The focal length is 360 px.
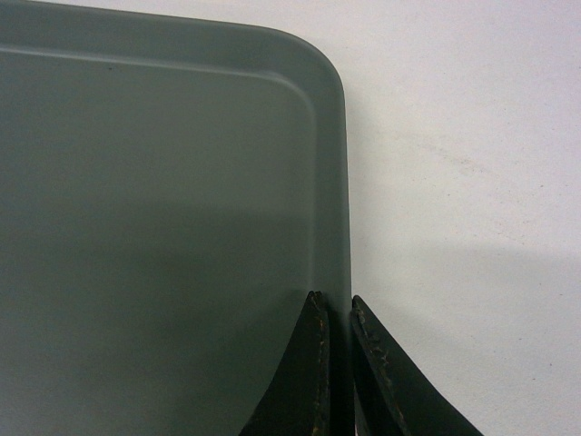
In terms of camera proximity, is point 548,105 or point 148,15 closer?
point 148,15

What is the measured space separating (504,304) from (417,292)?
2.9 cm

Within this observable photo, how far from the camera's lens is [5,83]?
13.9 cm

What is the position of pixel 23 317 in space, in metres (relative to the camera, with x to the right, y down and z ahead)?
(-0.072, 0.024, 0.095)

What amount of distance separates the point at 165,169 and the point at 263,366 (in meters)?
0.07

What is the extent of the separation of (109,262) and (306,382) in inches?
2.76

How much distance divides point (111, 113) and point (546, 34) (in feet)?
0.71

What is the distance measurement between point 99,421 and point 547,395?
11.9 cm

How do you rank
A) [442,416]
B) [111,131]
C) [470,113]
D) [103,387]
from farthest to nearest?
1. [470,113]
2. [111,131]
3. [103,387]
4. [442,416]

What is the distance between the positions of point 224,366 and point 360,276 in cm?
4.8

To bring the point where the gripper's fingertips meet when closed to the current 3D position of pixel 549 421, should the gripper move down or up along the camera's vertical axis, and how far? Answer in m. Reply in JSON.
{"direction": "down", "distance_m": 0.031}

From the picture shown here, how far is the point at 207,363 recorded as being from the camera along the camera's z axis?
9.6cm

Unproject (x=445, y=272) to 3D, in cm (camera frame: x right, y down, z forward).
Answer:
(4.8, 1.6, 12.0)

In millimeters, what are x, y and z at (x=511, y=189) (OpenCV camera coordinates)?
(82, -14, 139)

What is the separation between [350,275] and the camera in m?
0.11

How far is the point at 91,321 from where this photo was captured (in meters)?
0.10

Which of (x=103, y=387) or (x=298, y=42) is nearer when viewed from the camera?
(x=103, y=387)

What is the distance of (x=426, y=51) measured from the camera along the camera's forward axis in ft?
0.58

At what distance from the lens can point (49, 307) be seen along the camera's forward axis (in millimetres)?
97

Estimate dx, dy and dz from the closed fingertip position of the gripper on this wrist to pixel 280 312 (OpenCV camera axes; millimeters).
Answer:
(-14, 2, 3)

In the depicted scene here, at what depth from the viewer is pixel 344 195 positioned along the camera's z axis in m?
0.11

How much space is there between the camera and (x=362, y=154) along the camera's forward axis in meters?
0.14

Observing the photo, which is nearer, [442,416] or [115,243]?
[442,416]

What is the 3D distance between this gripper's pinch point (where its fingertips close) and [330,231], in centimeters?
2.3

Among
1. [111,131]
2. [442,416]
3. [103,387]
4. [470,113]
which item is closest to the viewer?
[442,416]

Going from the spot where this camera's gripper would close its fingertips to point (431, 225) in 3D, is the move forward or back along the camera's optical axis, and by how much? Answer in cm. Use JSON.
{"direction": "forward", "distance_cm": 2.6}

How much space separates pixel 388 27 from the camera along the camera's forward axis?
0.18 m
